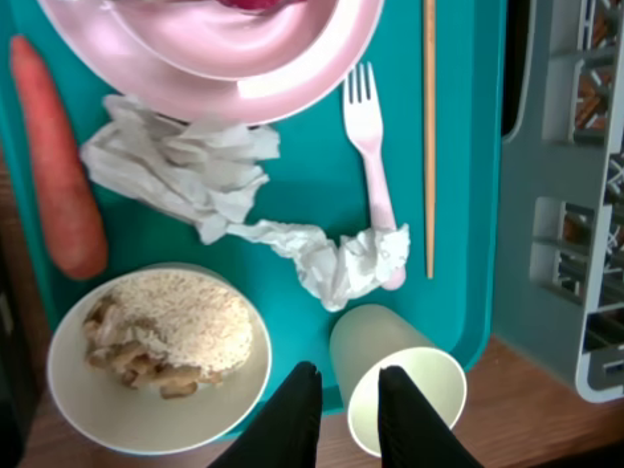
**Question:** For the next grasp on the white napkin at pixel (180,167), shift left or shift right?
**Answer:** It's left for the white napkin at pixel (180,167).

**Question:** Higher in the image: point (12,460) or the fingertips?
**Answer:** The fingertips are higher in the image.

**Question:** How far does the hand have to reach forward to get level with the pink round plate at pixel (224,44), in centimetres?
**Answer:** 19.9 cm forward.

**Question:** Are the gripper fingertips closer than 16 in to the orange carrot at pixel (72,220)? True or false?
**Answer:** true

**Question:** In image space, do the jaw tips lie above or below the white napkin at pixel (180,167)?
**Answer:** The jaw tips appear below the white napkin at pixel (180,167) in the picture.

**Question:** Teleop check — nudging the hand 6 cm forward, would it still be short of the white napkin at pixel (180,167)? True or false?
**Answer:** true

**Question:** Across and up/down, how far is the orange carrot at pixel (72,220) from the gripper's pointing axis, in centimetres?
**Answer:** Shift 15.0 cm left and 2.5 cm down.

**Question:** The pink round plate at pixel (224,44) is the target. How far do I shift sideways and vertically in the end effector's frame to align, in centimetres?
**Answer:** Go 7.3 cm left and 6.0 cm up.

